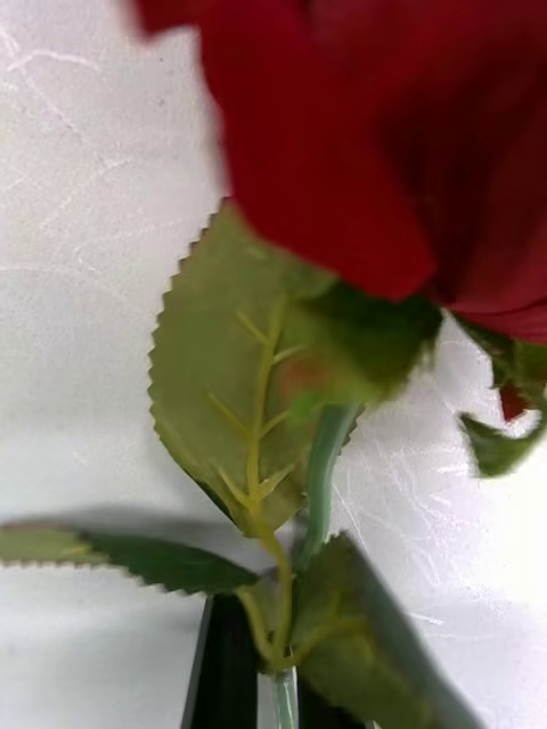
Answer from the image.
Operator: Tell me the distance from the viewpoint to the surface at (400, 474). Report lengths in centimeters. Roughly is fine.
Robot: It's roughly 10 centimeters from the lens.
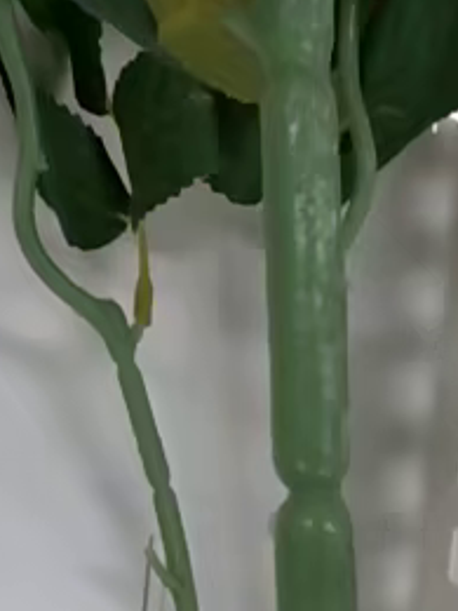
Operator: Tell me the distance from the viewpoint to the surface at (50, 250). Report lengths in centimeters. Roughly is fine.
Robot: It's roughly 23 centimeters from the lens.
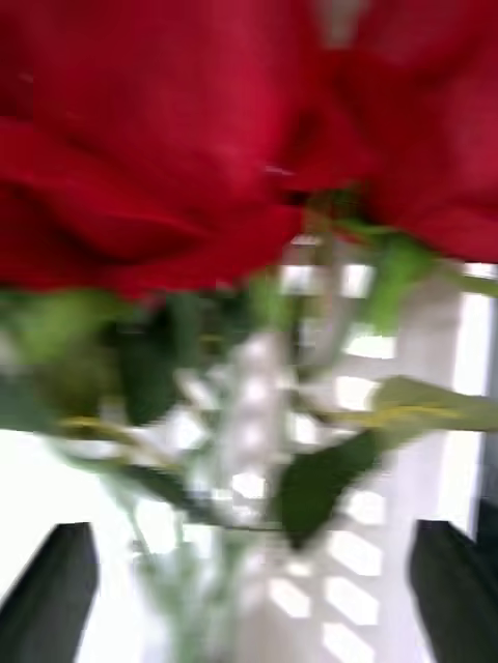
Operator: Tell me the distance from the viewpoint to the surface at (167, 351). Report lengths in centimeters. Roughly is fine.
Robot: It's roughly 17 centimeters from the lens.
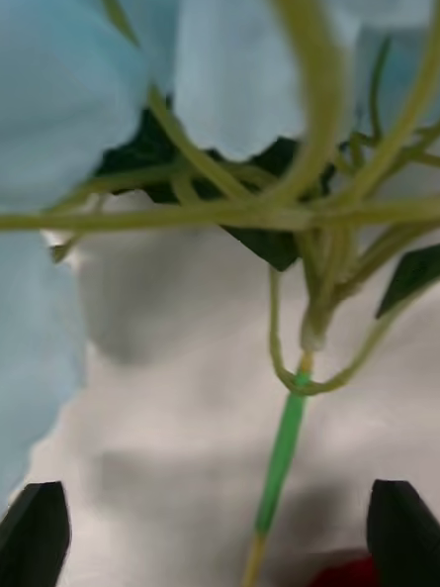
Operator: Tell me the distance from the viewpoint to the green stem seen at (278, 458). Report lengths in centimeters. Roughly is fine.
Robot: It's roughly 12 centimeters from the lens.
